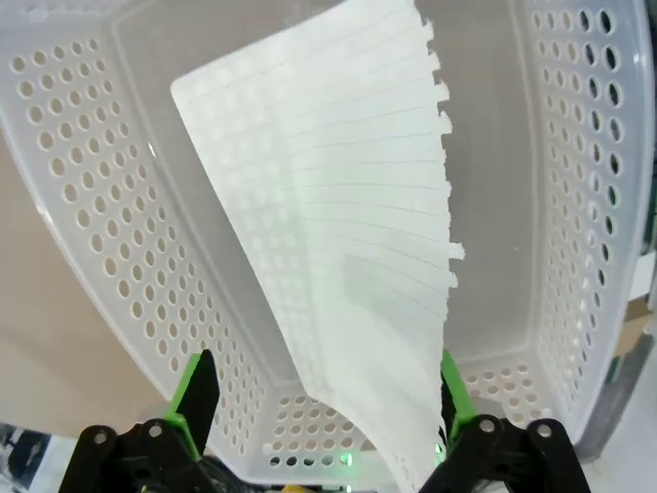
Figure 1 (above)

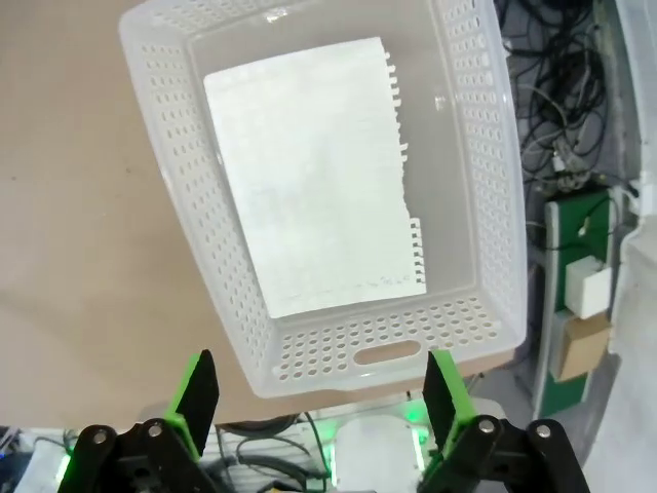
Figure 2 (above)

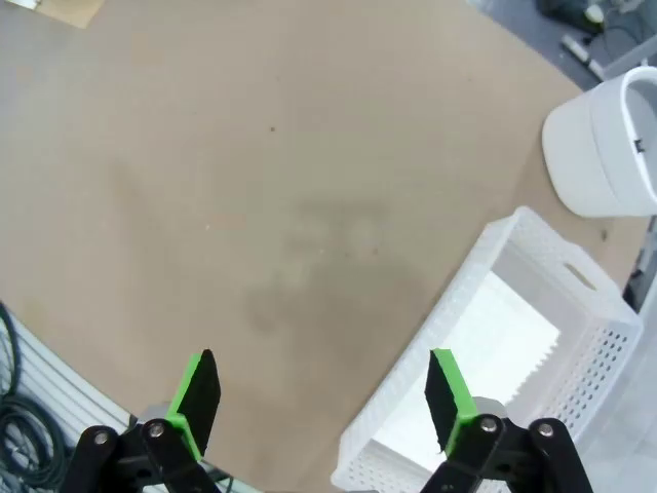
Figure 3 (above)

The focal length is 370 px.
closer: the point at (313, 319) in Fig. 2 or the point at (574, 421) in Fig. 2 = the point at (313, 319) in Fig. 2
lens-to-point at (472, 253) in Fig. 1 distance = 7.5 inches
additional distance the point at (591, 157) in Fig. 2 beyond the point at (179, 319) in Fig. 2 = 27.4 inches
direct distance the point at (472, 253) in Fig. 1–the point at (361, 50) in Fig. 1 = 4.6 inches
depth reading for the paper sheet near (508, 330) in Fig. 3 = 14.0 inches
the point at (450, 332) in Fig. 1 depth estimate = 8.7 inches
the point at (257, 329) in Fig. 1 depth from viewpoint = 9.2 inches
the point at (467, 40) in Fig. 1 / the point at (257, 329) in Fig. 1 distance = 7.9 inches
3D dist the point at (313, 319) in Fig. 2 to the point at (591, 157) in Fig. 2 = 48.3 inches
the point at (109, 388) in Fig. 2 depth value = 15.0 inches
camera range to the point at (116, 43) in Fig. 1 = 5.6 inches
